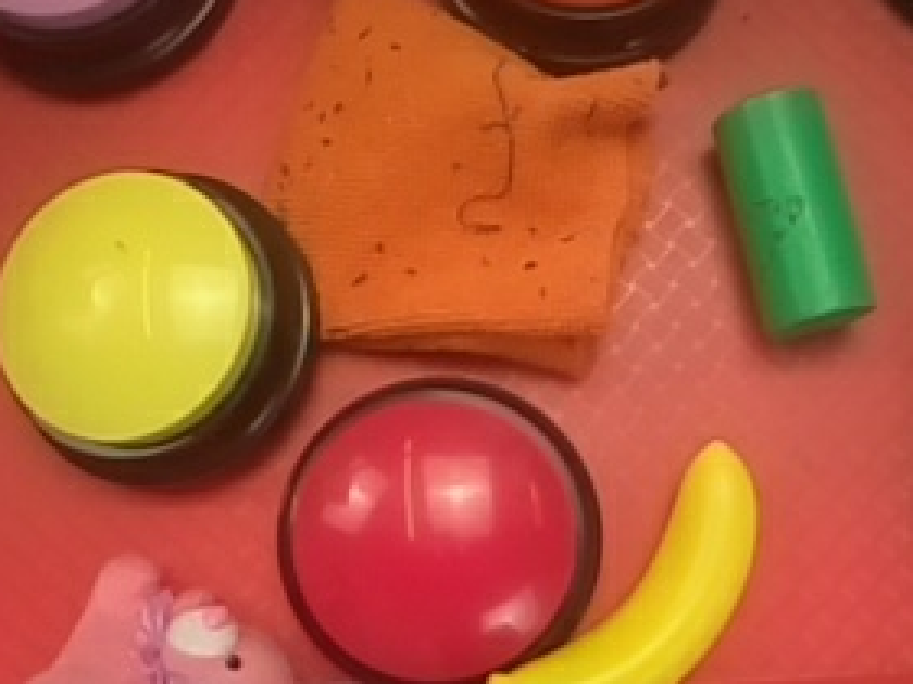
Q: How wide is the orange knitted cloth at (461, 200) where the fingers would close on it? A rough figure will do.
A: 10 cm
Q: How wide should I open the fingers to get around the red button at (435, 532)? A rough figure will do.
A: 8 cm
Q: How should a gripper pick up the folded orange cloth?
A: Pinch a loose corner or edge and lift.
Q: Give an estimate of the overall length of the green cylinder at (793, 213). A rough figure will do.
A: 6 cm
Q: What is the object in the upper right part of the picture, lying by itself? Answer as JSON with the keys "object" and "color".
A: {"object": "cylinder", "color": "green"}
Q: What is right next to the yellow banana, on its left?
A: The round red button with a black rim is next to the banana.
